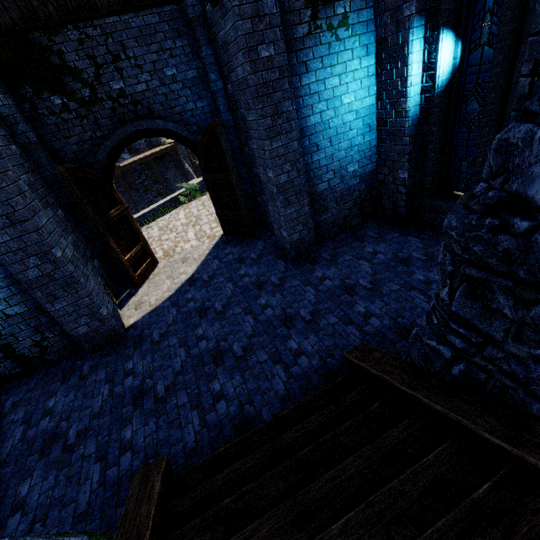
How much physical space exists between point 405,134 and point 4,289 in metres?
8.73

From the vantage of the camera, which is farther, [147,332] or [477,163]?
[147,332]

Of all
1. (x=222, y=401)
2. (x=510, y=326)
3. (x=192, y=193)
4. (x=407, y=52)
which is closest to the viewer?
(x=510, y=326)

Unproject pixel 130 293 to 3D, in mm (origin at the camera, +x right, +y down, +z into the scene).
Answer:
(-4055, 674, 7840)

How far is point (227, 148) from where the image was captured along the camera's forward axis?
7.22 m

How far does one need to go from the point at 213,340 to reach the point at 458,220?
4692 mm

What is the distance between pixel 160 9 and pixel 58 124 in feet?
12.1

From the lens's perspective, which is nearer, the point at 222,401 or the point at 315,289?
the point at 222,401

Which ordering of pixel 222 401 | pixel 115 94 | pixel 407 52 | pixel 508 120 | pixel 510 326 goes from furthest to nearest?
pixel 115 94 → pixel 407 52 → pixel 508 120 → pixel 222 401 → pixel 510 326

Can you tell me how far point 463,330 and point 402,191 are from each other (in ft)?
17.5

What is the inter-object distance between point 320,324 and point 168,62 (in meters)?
7.51

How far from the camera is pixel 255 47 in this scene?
4.77m

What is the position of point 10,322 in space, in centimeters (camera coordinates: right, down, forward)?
(-518, 105, 539)

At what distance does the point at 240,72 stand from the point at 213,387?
5.86m

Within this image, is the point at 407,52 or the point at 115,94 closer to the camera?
the point at 407,52

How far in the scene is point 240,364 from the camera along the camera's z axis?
15.8ft

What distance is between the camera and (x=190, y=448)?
385 cm

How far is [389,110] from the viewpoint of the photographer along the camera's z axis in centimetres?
609

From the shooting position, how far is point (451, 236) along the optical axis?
6.71 ft

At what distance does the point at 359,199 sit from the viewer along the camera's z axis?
752 cm

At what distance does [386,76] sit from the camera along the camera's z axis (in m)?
5.82

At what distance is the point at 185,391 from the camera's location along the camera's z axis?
4656 millimetres

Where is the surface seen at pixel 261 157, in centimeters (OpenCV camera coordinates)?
(-20, -252, 604)
